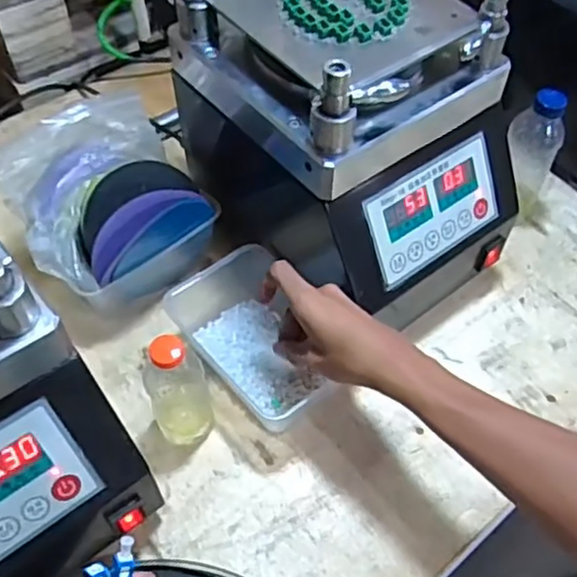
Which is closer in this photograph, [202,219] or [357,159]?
[357,159]

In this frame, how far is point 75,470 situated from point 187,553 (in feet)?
0.505

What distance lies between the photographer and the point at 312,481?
59.7cm

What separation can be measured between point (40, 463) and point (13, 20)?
716mm

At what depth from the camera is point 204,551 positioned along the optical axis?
560 millimetres

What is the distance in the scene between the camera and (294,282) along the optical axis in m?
0.545

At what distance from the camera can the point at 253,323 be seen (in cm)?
69.2

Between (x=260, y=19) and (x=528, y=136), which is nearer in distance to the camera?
(x=260, y=19)

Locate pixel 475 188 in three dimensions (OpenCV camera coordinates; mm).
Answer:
(180, -93, 625)

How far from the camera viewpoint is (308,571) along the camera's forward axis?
1.802ft

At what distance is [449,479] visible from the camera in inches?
23.45

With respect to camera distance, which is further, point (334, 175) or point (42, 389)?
point (334, 175)

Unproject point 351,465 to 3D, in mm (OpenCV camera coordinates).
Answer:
(61, 169, 608)

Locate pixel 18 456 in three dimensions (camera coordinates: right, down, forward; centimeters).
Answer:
(-18.0, 11.5, 44.5)

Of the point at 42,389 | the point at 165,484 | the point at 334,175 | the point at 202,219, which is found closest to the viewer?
the point at 42,389

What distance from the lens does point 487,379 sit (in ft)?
2.184

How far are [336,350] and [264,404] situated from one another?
0.142 meters

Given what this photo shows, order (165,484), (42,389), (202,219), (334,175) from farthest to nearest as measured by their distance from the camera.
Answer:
1. (202,219)
2. (165,484)
3. (334,175)
4. (42,389)

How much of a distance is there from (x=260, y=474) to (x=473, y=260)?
0.319m

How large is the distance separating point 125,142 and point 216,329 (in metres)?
0.219

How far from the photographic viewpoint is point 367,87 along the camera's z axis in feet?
1.638

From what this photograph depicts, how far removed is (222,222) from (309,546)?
373 mm

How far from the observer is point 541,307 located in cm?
72.1
